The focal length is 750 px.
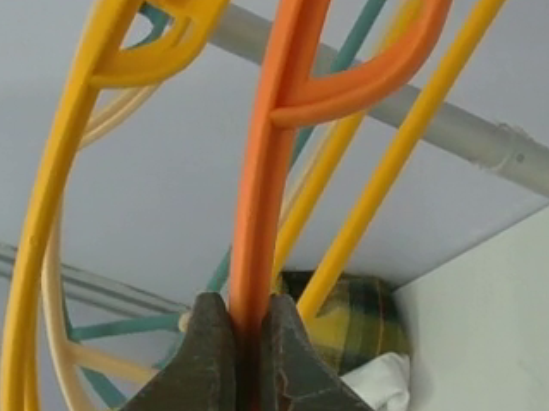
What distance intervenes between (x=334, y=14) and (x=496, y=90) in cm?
15.1

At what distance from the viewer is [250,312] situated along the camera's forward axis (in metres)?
0.126

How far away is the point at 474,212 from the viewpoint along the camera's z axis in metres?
0.750

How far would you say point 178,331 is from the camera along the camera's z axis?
1035 millimetres

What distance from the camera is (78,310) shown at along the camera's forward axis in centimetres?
97.7

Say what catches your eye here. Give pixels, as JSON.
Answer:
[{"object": "raised hanger", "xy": [283, 119]}]

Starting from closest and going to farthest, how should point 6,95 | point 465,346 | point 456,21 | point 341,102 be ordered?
point 341,102
point 456,21
point 6,95
point 465,346

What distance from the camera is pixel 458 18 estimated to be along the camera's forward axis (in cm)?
54.8

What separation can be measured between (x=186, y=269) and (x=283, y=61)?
2.761 ft

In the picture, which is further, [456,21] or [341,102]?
[456,21]

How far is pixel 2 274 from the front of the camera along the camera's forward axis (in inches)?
37.22

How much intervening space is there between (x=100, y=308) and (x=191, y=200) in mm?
274

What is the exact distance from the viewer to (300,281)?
89.0 cm

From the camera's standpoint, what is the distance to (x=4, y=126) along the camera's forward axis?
737 millimetres

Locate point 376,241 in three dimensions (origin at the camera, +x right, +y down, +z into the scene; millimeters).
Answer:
(110, 40, 815)

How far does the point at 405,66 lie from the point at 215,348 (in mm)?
55

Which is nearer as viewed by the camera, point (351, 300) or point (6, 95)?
point (6, 95)

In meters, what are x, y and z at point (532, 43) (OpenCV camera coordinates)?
(0.192, -0.121, 0.562)
